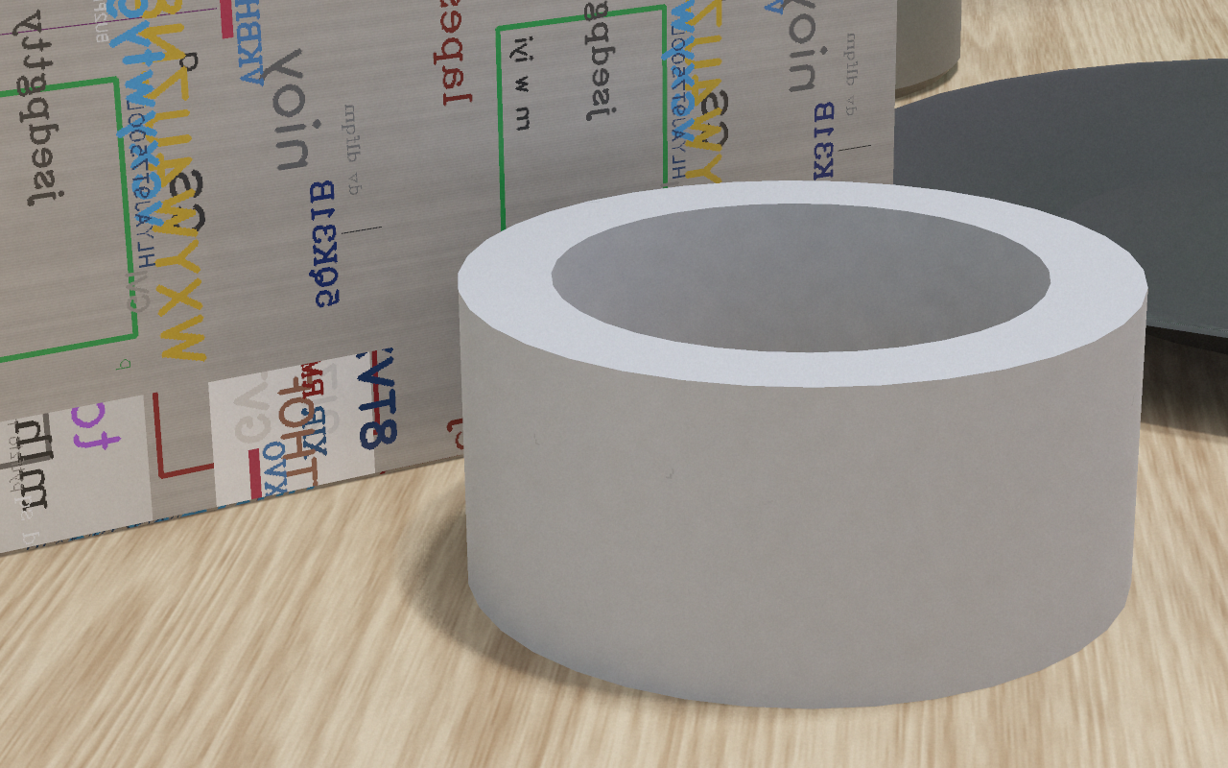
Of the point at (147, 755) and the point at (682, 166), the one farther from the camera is the point at (682, 166).
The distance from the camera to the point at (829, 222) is 44.6 centimeters.
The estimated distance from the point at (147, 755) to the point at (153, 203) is 10.0 centimeters.
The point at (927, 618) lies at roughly 37.5 centimeters from the camera.
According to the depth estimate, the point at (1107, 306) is 39.2 centimeters from the camera.
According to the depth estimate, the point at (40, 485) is 43.1 centimeters from the camera.
